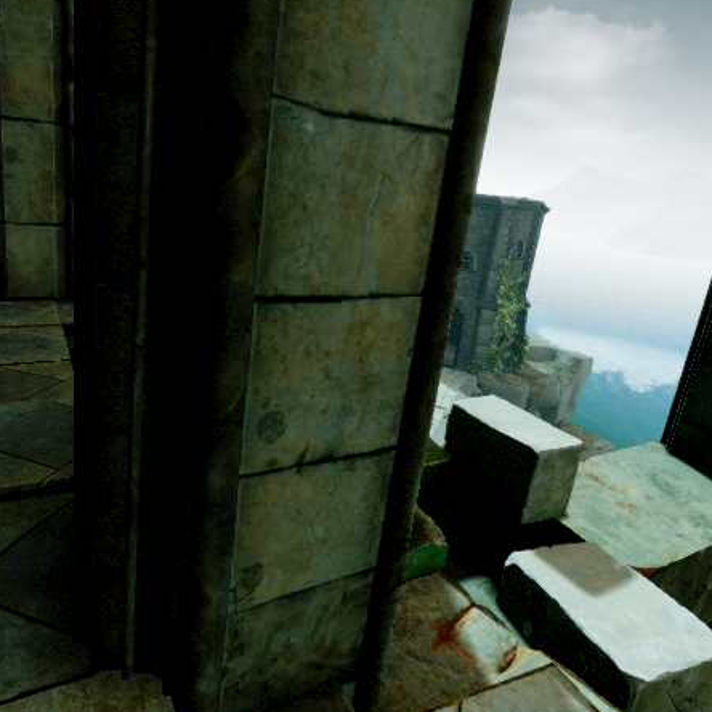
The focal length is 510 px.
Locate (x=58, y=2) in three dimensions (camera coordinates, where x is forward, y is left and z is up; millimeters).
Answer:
(3750, 2418, 2875)

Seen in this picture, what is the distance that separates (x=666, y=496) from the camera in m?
3.49

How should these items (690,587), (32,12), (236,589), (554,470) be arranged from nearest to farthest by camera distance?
1. (236,589)
2. (554,470)
3. (690,587)
4. (32,12)

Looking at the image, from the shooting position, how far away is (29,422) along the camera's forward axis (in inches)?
86.7

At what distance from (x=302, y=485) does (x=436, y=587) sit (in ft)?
4.28

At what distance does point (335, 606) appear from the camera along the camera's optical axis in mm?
1402

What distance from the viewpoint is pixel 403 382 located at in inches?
49.8

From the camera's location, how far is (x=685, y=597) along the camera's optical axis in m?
3.05

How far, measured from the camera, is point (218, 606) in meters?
1.13

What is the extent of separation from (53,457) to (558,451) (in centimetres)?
230

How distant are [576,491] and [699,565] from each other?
0.65 metres

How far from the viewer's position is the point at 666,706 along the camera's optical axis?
6.74ft

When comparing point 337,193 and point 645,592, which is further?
point 645,592

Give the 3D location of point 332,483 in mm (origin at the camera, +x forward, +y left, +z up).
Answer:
(1245, 62, -299)

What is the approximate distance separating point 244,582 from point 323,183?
0.90 m

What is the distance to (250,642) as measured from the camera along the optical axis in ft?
4.17

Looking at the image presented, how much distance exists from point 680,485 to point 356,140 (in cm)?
355

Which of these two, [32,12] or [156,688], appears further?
[32,12]

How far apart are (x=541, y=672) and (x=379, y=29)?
1.70 meters

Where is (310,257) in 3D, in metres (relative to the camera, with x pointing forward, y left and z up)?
(1.00, 0.09, 0.20)

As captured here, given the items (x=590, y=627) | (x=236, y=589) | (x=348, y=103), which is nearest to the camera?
(x=348, y=103)

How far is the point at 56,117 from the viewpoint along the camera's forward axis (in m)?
4.00

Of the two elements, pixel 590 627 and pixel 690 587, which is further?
pixel 690 587
